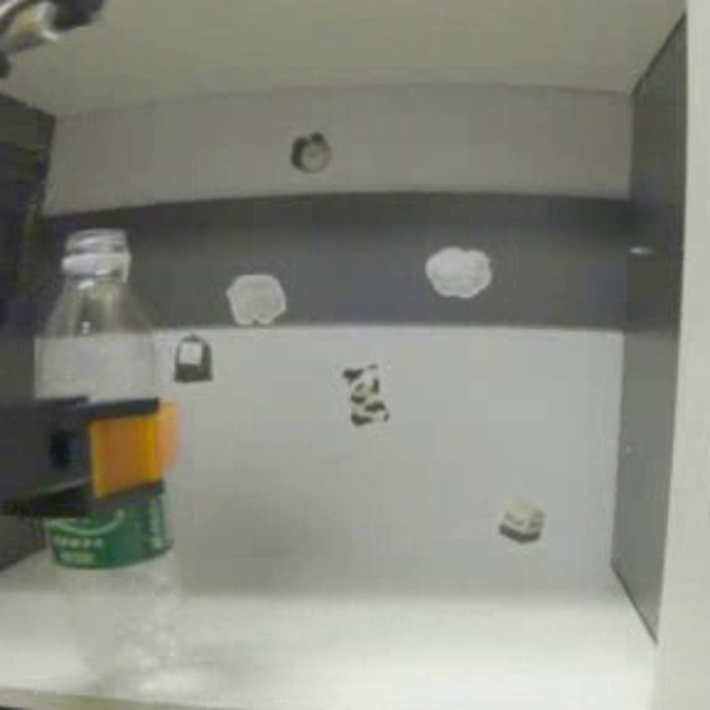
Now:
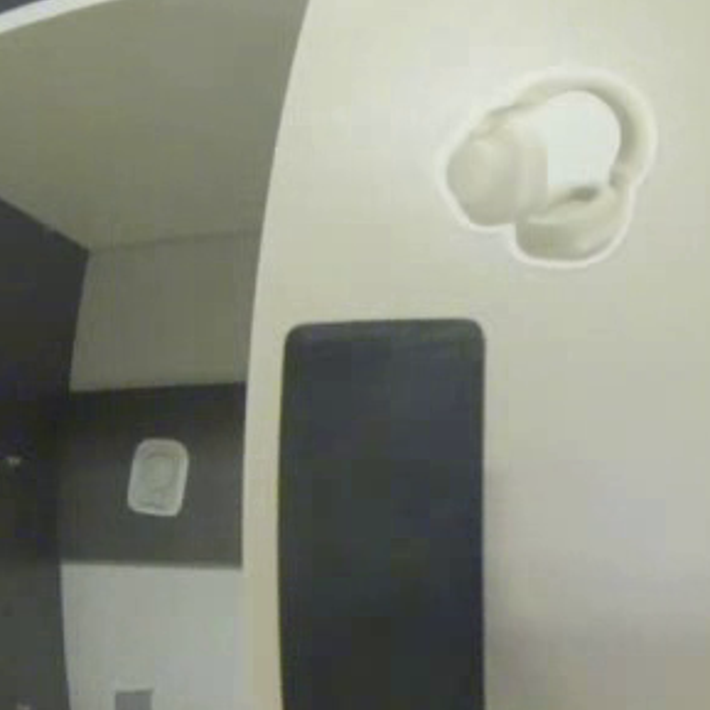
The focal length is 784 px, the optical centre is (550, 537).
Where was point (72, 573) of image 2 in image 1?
[39, 350]
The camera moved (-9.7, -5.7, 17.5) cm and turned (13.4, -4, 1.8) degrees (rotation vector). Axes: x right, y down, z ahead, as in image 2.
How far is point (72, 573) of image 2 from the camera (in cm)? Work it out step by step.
Match in image 1: (39, 350)
Lens distortion: too large to triangulate
Depth: about 41.6 cm
